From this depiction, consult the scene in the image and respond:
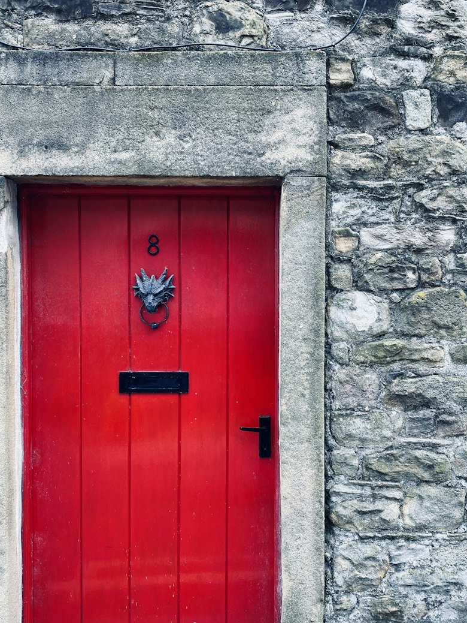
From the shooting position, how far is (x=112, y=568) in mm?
2585

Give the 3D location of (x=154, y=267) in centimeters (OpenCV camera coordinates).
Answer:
(-35, -19, 263)

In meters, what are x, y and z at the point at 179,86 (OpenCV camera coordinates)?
(-0.22, -0.90, 2.42)

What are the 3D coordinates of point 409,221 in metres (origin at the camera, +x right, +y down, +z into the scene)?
(0.72, -0.37, 2.41)

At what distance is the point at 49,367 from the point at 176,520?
0.88 meters

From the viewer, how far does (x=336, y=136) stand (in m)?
2.42

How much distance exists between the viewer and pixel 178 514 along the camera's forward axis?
2584mm

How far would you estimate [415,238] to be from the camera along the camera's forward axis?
2.40 m

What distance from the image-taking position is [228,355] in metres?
2.61

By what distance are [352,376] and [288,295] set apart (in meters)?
0.43

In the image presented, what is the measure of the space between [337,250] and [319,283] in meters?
0.16

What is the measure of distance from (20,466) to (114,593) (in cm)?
71

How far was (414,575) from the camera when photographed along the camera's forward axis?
234 centimetres

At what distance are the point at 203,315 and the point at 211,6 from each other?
1.26 meters

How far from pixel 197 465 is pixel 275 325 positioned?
713 mm

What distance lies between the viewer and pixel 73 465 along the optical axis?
261 cm

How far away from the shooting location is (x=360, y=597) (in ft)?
7.72

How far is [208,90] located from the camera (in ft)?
7.93
